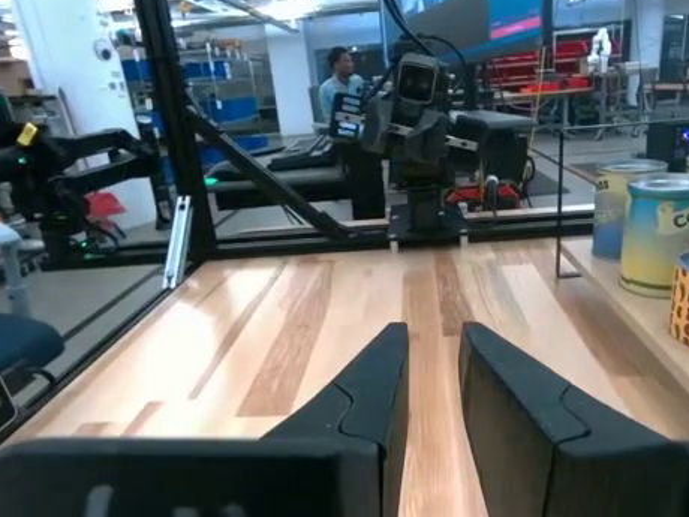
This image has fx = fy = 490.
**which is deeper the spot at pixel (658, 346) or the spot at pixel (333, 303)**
the spot at pixel (333, 303)

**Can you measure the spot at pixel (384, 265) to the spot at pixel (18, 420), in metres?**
0.449 m

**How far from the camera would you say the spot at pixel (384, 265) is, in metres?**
0.705 m

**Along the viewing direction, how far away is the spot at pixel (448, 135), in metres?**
0.572 m

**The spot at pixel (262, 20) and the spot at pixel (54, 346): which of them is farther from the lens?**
the spot at pixel (262, 20)

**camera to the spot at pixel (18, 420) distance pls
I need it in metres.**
0.436 m

